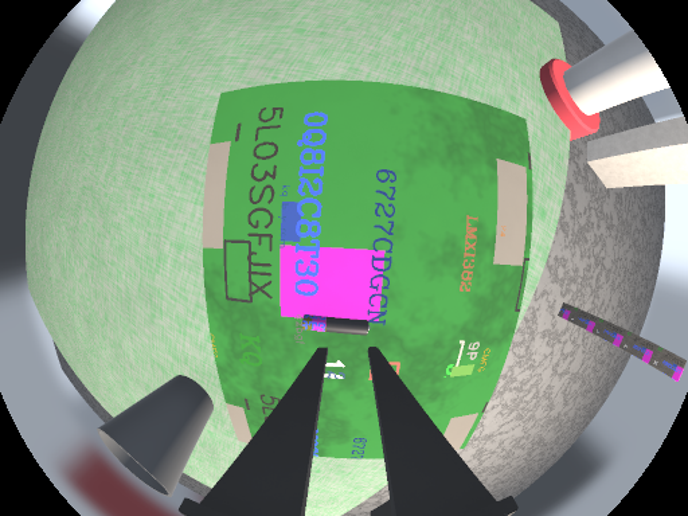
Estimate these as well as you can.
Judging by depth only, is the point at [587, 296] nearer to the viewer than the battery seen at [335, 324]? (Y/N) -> N
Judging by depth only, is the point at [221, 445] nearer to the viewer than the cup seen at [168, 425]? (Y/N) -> N
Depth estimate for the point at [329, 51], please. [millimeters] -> Seen from the camera, the point at [329, 51] lies at a depth of 129 millimeters.
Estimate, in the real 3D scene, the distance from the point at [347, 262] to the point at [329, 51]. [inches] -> Measured in 3D, the distance from the point at [347, 262] to the point at [329, 51] is 6.6 inches.
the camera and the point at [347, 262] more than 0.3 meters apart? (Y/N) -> N
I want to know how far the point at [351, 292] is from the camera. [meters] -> Relative to the camera, the point at [351, 292] sits at a depth of 0.153 meters.
